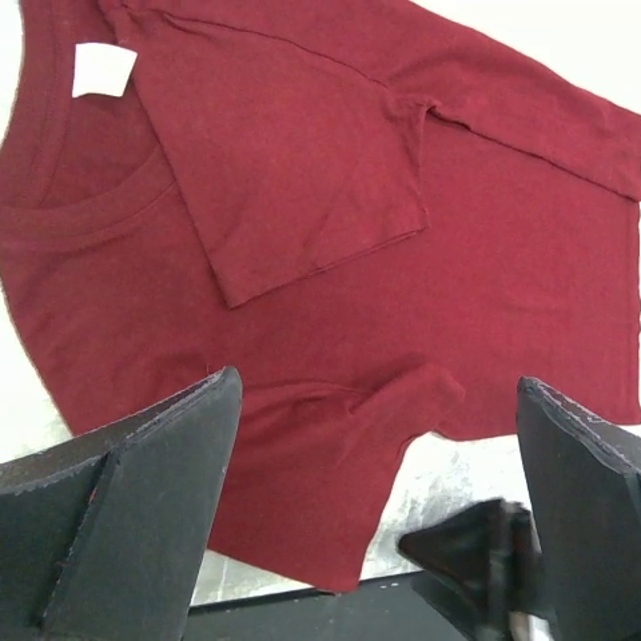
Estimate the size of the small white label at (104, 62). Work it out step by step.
Actual span ~ 2.8 cm
Endpoints: (103, 93), (106, 44)
Span in the image = sqrt((106 - 103)**2 + (93 - 44)**2) = 49 px
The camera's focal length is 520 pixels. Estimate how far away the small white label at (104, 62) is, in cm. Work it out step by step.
Depth = focal length * actual span / span in the image = 520 * 2.8 / 49 = 29.7 cm
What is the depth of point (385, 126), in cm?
41.3
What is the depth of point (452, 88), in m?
0.45
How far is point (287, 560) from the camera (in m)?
0.36
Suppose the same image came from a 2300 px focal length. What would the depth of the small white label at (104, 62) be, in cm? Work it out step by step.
Depth = focal length * actual span / span in the image = 2300 * 2.8 / 49 = 131.4 cm
